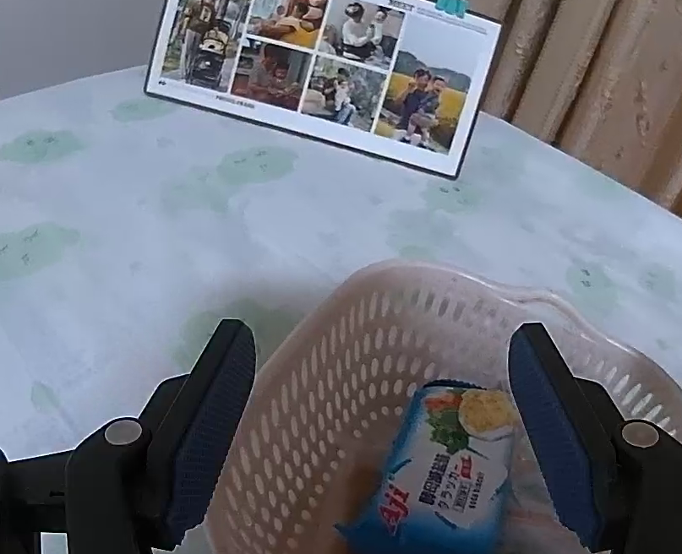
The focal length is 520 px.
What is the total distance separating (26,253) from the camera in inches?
9.91

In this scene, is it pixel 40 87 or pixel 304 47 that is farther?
pixel 40 87

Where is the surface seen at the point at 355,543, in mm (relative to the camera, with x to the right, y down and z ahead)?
(3, 88, 154)

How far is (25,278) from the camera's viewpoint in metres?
0.240

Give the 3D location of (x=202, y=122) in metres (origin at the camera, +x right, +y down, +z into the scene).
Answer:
(-0.115, -0.123, 0.402)

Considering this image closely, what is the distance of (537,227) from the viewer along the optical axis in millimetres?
401

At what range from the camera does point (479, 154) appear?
1.556 ft

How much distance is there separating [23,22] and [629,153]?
1.090 meters

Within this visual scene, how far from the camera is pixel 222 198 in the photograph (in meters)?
0.335

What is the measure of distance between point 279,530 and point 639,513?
13.2 centimetres

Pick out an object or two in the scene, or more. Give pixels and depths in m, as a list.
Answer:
- blue cracker packet (437, 485): 0.162 m
- pink perforated basket (327, 383): 0.194 m
- photo card (323, 58): 0.398 m

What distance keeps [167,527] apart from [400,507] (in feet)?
0.335

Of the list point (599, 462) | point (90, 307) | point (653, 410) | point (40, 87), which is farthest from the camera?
point (40, 87)

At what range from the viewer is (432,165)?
1.400 feet

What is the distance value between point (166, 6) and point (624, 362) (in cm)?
42.8

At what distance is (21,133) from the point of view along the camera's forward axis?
12.89 inches

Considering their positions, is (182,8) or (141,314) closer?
(141,314)

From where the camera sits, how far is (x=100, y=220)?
28.7 centimetres
